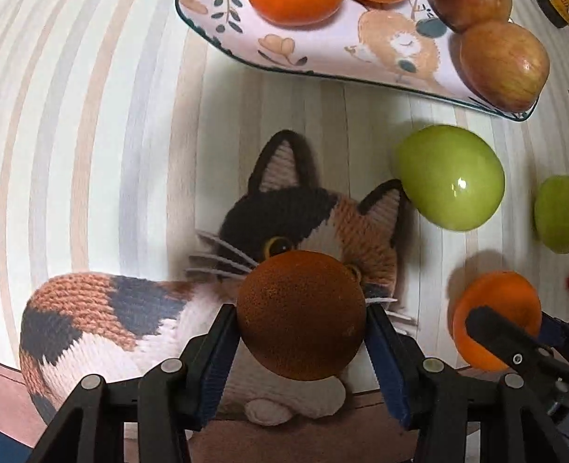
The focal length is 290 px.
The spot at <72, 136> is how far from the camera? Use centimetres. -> 13.4
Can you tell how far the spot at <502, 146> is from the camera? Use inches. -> 6.6
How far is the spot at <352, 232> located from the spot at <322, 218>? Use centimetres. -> 1.8
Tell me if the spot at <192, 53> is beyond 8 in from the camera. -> No
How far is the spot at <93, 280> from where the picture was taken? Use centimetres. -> 13.5
